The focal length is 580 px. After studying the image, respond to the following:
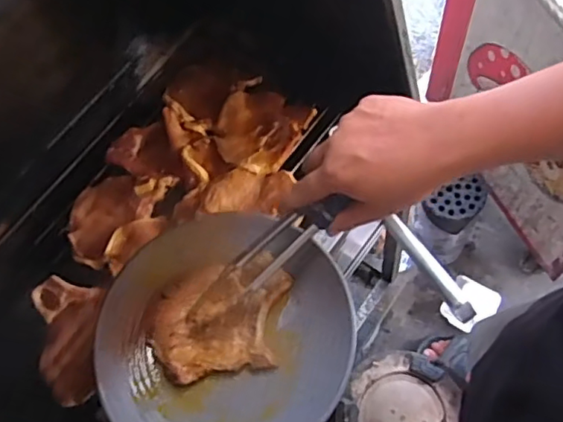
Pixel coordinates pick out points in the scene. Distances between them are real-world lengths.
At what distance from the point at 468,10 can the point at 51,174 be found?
2.800 feet

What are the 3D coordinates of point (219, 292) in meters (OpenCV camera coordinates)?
(-0.061, 0.081, 0.579)

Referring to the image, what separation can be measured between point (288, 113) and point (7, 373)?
0.478 meters

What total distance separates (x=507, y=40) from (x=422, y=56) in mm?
1013

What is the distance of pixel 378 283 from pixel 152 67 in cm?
80.9

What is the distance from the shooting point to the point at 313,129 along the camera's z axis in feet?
2.650

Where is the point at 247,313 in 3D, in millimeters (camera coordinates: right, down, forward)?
(-33, 101, 571)

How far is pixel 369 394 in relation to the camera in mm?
1215

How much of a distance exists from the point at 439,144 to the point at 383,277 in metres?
1.017

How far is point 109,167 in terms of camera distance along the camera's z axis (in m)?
0.815

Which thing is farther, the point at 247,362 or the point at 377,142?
the point at 247,362

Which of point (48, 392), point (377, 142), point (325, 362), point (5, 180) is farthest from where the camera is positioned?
point (5, 180)

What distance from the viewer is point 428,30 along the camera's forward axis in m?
2.091

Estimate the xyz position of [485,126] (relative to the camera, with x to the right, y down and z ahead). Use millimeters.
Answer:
(156, -65, 432)

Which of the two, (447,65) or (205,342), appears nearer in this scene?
(205,342)

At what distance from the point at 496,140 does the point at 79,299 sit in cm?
53.6

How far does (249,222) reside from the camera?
1.961 ft

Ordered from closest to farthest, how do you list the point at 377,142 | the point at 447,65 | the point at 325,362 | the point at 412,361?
the point at 377,142
the point at 325,362
the point at 412,361
the point at 447,65

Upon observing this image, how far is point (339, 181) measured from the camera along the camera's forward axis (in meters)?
0.468

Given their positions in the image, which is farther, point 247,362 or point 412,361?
point 412,361

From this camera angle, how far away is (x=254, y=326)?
0.563 meters

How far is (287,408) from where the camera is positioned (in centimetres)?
52.8

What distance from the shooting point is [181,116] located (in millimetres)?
823
